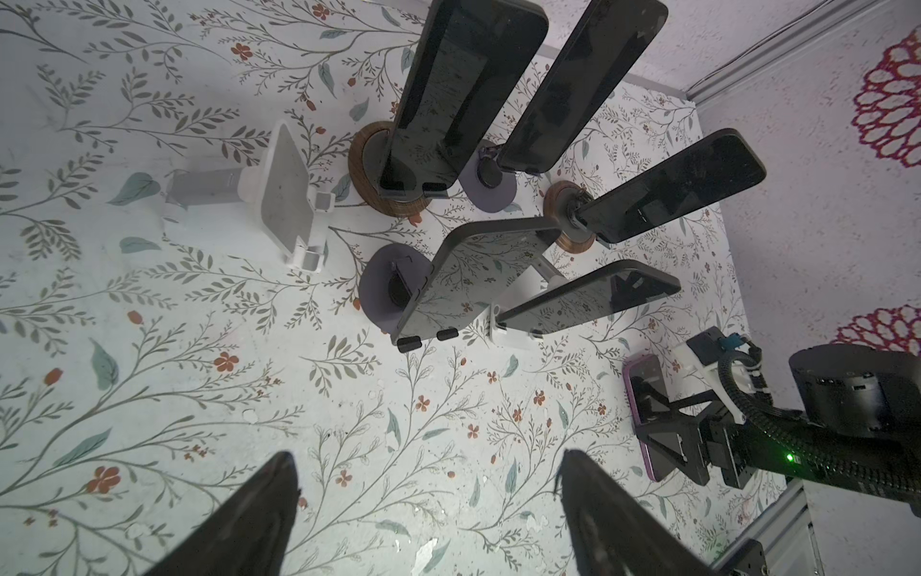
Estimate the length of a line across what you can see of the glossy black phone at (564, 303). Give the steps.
Physical span ~ 14.8 cm
Opposite edges: (501, 324), (663, 272)
Span in the image = sqrt((663 - 501)**2 + (324 - 272)**2) = 170 px
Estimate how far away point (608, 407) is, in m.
0.413
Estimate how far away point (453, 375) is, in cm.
32.4
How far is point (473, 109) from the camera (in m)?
0.222
